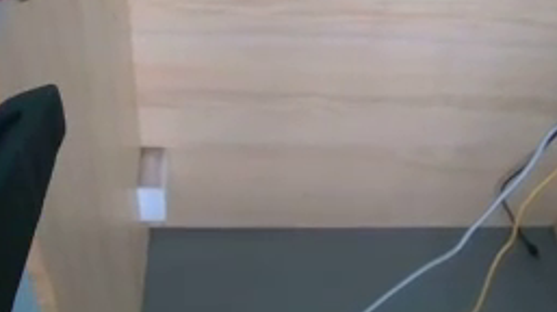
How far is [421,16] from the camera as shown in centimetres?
96.6

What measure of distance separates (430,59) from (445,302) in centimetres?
42.4

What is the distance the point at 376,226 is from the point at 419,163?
16.5 cm

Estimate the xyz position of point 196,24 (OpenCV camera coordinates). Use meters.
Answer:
(-0.104, -0.165, 0.949)

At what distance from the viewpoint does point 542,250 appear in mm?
1285

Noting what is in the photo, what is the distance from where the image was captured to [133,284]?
3.363 feet

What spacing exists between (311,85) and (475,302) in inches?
18.66

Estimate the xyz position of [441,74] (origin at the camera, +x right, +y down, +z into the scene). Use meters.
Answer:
(0.233, -0.111, 1.042)

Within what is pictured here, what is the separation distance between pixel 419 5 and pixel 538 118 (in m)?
0.31

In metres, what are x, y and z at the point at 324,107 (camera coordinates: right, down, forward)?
(0.068, -0.066, 1.074)

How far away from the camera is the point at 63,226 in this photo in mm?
576

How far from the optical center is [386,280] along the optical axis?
1.23 m

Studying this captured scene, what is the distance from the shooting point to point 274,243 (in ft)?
4.12

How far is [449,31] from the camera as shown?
0.99 metres

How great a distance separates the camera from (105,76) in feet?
2.46

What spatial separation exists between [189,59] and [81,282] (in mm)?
422

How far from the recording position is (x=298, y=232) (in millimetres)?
1272
